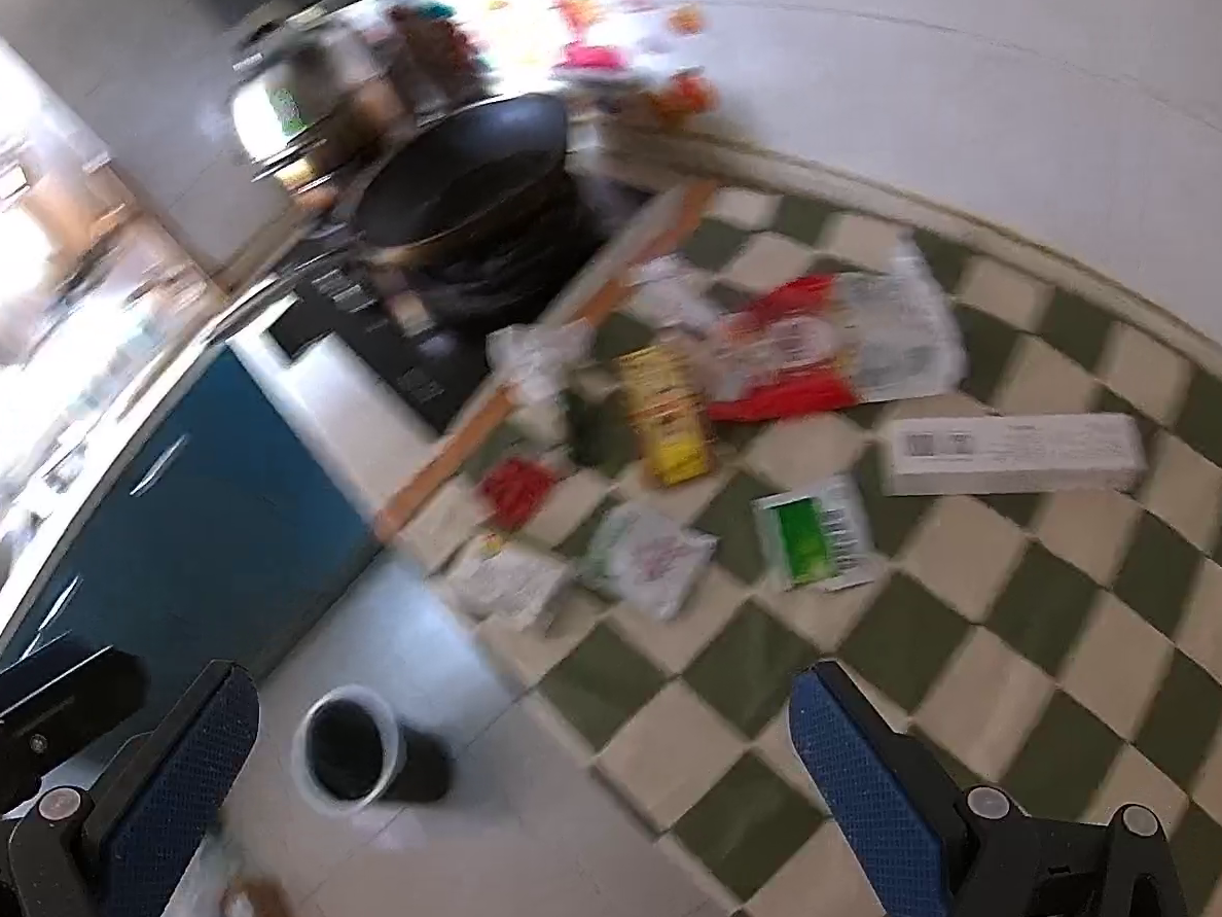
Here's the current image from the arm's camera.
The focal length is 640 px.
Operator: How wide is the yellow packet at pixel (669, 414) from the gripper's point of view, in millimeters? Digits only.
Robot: 59
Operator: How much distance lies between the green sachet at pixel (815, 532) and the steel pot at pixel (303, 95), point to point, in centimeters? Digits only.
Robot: 85.2
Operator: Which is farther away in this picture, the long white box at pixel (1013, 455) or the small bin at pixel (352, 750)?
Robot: small bin
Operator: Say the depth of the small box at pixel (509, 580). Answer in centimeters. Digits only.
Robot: 47.1
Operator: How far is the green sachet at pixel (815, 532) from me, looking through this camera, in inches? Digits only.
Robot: 15.6
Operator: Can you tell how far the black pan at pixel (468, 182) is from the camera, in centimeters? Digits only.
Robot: 73.9
